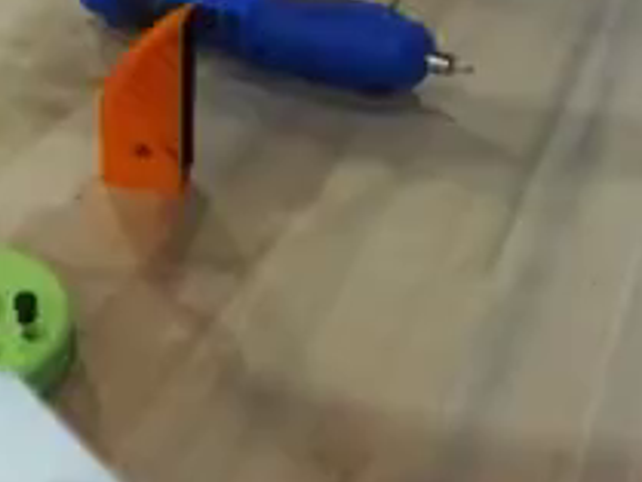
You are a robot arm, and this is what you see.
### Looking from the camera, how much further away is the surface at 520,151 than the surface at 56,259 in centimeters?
Around 10.7 cm, I think.

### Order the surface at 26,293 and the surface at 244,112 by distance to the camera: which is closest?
The surface at 26,293 is closer to the camera.

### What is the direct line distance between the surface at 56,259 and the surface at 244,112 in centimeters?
Around 15.5 cm.

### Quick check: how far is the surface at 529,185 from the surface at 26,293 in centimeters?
My estimate is 25.4 cm.

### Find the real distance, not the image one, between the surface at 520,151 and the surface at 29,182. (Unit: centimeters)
Looks like 24.3 cm.

